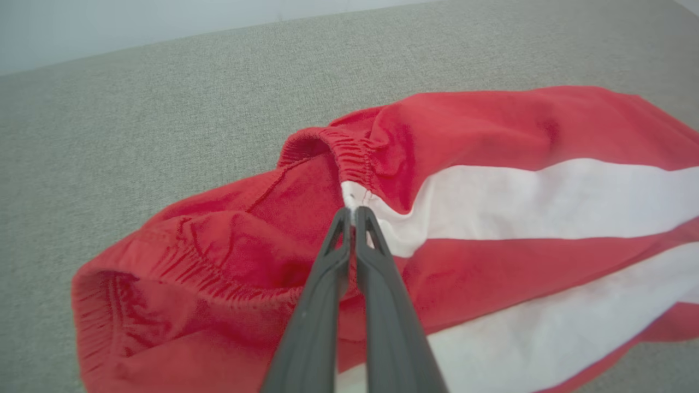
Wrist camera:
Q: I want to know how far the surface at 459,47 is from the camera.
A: 0.233 metres
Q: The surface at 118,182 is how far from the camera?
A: 0.162 metres
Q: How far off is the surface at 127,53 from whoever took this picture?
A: 0.231 metres
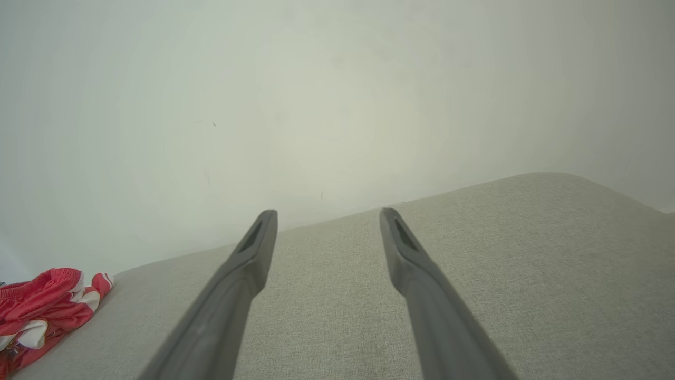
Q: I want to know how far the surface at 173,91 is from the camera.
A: 0.589 metres
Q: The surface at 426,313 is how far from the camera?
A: 0.070 metres
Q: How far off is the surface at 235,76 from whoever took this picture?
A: 0.563 metres
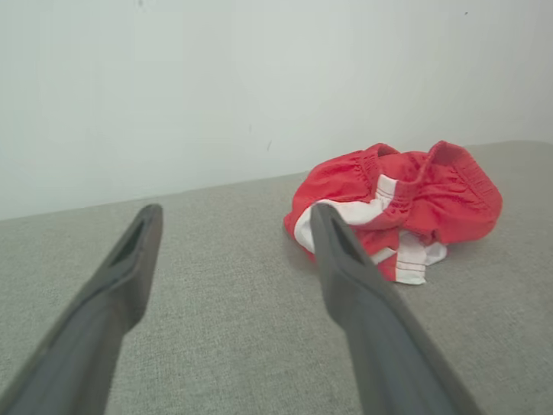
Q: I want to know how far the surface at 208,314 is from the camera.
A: 0.278 metres
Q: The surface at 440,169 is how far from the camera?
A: 0.354 metres
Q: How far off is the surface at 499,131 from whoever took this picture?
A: 0.830 metres
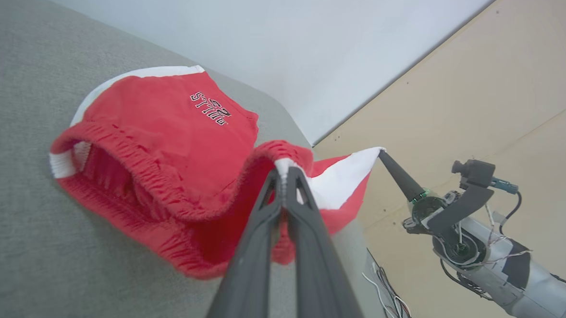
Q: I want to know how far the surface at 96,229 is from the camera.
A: 0.161 metres
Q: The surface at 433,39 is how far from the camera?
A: 1.035 metres
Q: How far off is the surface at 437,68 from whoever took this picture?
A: 1.025 metres
